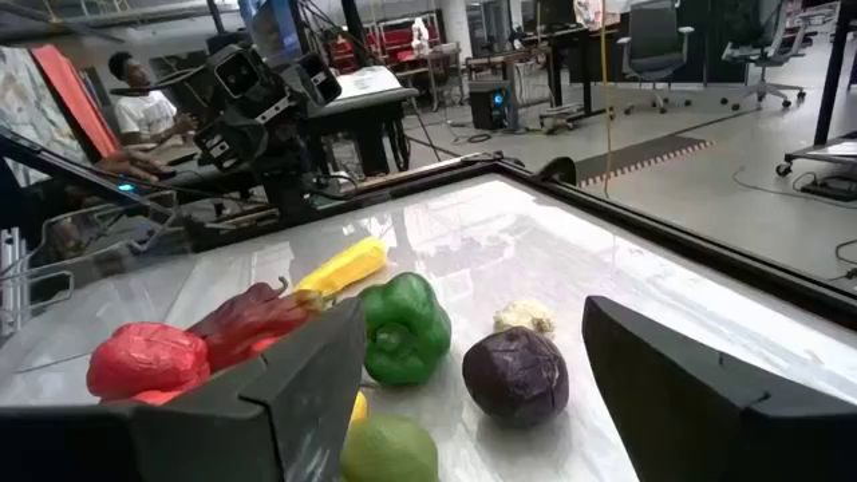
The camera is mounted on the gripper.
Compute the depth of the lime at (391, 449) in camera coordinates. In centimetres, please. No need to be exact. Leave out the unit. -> 24
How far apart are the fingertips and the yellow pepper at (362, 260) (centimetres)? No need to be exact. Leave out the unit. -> 41
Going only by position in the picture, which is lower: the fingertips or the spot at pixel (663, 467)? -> the spot at pixel (663, 467)
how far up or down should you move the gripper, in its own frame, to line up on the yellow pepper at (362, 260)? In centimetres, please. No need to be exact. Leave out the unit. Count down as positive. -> 14
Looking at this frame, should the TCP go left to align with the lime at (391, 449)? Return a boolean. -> true
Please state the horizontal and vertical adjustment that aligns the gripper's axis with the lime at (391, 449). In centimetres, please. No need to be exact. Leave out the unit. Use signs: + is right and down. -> (-4, 14)
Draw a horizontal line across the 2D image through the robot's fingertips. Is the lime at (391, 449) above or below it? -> below
